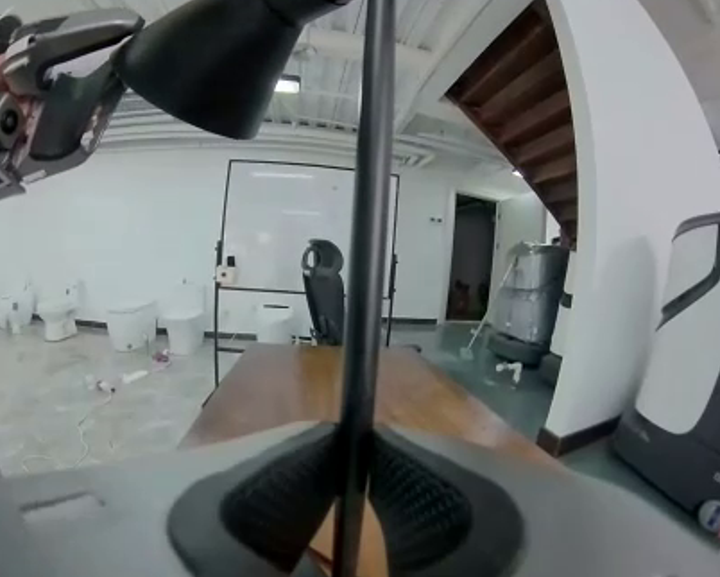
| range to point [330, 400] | 57 cm |
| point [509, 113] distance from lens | 204 cm |
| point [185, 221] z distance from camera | 301 cm |
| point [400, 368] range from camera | 80 cm |
